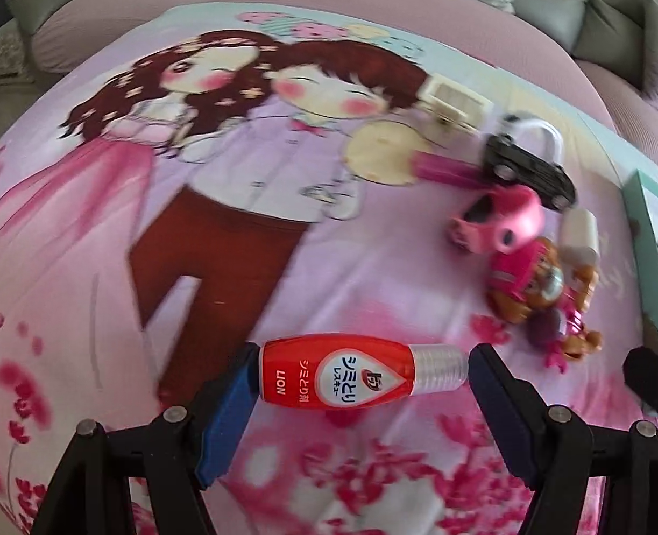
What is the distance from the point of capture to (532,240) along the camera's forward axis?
13.9 centimetres

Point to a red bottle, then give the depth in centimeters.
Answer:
(339, 376), 10.3 centimeters

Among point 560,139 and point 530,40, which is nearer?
point 560,139

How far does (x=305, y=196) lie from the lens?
0.180 metres

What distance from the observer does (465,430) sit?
0.126 meters

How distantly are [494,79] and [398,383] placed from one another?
0.345 m

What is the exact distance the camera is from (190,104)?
0.213 meters

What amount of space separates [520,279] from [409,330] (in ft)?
0.193

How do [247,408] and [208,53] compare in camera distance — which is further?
[208,53]

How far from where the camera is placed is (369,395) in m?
0.104

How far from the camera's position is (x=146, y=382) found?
0.123 metres

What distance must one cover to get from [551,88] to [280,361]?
0.506 metres

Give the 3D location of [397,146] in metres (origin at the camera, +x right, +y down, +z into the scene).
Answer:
(0.045, -0.082, 0.210)

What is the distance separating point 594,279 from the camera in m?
0.137

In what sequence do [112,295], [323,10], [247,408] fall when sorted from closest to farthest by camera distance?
[247,408]
[112,295]
[323,10]

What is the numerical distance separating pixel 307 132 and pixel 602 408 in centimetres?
25.6

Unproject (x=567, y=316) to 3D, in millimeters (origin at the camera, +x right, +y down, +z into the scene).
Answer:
(120, 26, 134)

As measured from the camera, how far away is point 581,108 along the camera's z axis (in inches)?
13.35
